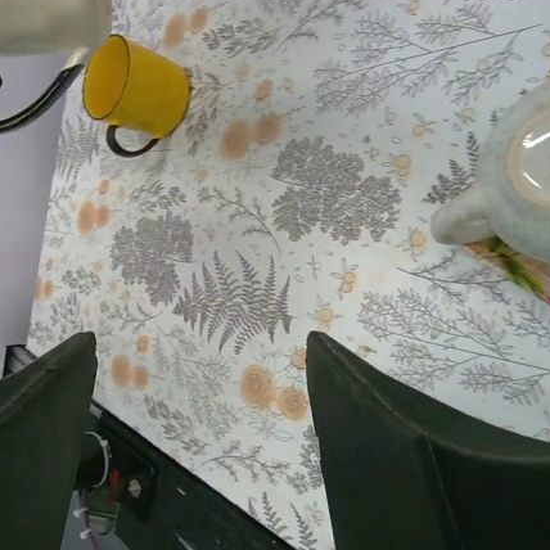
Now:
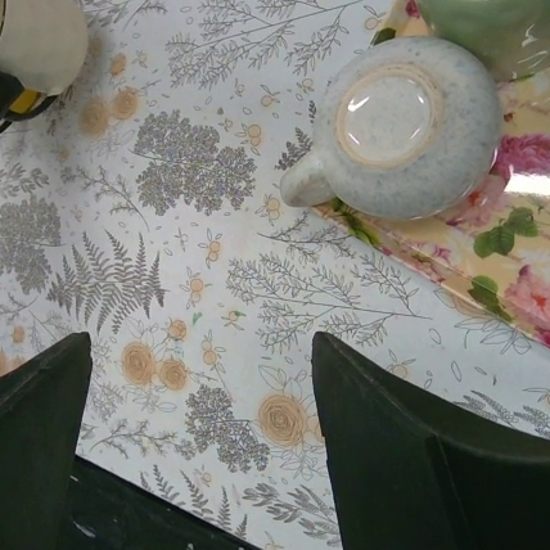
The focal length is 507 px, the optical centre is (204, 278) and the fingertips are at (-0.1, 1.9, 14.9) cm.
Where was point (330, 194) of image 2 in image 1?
[488, 233]
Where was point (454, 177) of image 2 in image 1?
out of view
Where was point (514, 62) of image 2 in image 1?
out of view
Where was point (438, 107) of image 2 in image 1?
out of view
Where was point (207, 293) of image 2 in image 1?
[336, 325]
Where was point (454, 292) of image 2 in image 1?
out of view
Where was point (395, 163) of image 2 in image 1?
out of view
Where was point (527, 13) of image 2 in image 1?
out of view
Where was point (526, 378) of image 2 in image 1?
out of view
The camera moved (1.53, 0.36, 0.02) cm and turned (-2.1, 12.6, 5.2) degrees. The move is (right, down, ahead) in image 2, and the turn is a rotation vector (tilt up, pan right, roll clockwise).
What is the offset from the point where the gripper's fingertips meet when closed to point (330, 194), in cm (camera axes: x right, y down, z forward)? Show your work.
Match in image 1: (488, 233)
Lens distortion: small, but the parallax is too slight for a reliable depth
Depth by eye ≈ 31.0 cm
Right of the camera = (x - centre x) · depth / focal length = (330 - 204) · 31.0 / 507 = 7.7 cm
Down from the camera = (y - centre y) · depth / focal length = (194 - 278) · 31.0 / 507 = -5.1 cm
From the fingertips = (right, down, depth) - fingertips = (7.7, -5.1, 31.0) - (-0.1, 1.9, 14.9) = (7.8, -7.0, 16.1) cm
Between the fingers? no
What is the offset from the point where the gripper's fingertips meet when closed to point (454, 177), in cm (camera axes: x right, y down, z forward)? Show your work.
Match in image 1: out of view, so can't triangulate
Depth by eye ≈ 24.5 cm
Right of the camera = (x - centre x) · depth / focal length = (454 - 204) · 24.5 / 507 = 12.1 cm
Down from the camera = (y - centre y) · depth / focal length = (177 - 278) · 24.5 / 507 = -4.9 cm
From the fingertips = (right, down, depth) - fingertips = (12.1, -4.9, 24.5) - (-0.1, 1.9, 14.9) = (12.2, -6.8, 9.6) cm
Between the fingers? no
